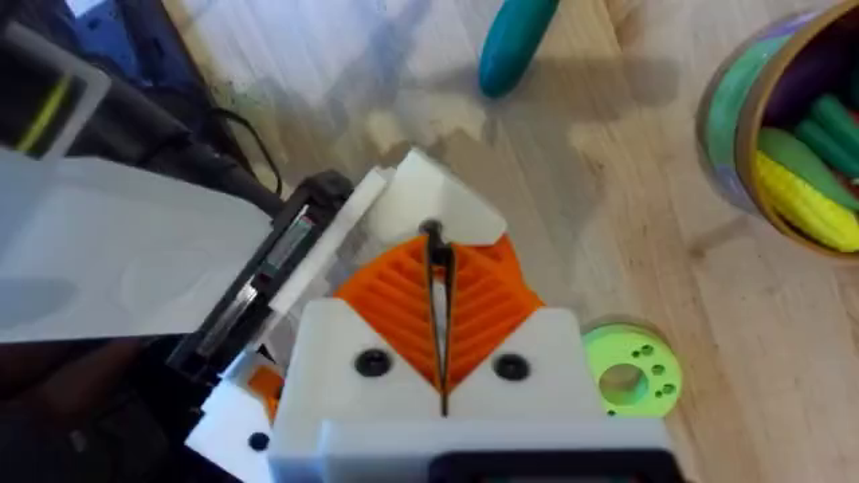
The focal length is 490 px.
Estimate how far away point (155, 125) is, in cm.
20.0
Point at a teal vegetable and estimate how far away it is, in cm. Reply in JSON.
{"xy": [517, 39], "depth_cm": 31.2}
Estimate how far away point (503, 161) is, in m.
0.366
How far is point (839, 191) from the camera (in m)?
0.255
